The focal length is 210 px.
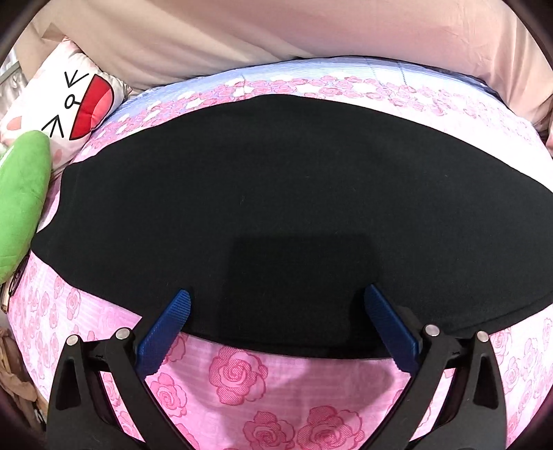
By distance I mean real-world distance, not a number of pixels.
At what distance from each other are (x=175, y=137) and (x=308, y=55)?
0.325 meters

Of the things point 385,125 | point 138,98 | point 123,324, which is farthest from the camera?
point 138,98

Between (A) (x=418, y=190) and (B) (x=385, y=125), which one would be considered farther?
(B) (x=385, y=125)

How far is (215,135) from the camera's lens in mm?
186

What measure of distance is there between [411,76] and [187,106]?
42.6cm

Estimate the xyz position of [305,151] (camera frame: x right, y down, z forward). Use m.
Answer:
(0.024, -0.060, 0.164)

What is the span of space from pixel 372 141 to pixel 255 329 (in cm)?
17.1

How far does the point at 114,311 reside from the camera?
0.129 m

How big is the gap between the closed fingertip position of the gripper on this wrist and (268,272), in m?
0.011

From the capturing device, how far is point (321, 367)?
3.75 inches

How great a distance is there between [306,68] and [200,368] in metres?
0.454

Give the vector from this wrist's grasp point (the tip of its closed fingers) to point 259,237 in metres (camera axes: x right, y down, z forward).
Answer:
(-0.011, -0.027, 0.005)

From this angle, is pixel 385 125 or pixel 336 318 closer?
pixel 336 318

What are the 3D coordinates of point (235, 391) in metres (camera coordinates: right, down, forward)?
(-0.023, 0.094, 0.092)

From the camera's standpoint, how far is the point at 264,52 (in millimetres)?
321

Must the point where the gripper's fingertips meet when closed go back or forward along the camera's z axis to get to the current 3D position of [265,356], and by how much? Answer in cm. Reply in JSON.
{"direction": "back", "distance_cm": 2.8}

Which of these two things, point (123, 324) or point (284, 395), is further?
point (123, 324)

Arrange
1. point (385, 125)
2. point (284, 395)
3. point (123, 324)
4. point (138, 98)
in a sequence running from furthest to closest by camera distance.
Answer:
1. point (138, 98)
2. point (385, 125)
3. point (123, 324)
4. point (284, 395)

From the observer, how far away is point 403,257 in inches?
4.51

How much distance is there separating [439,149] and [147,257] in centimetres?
27.8

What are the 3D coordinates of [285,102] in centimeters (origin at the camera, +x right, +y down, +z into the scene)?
(0.9, -12.6, 19.2)

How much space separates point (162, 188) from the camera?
6.68 inches

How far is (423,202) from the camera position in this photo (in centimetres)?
13.0

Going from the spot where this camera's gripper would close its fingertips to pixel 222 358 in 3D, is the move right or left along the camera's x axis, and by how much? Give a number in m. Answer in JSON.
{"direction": "left", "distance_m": 0.031}

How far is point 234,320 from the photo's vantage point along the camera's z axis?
113 millimetres

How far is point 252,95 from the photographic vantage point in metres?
0.278

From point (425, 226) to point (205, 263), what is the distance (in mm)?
151
